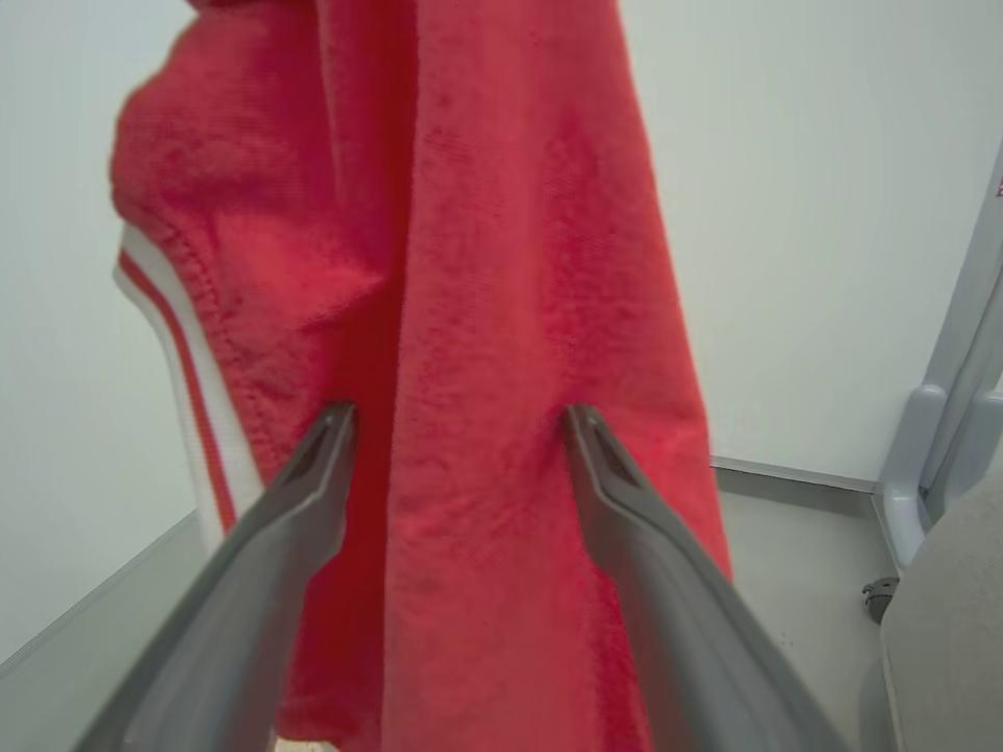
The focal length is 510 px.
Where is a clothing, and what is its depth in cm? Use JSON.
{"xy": [463, 261], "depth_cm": 9.8}
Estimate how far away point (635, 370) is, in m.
0.115
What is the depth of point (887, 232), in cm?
56.6
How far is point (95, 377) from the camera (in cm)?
62.0
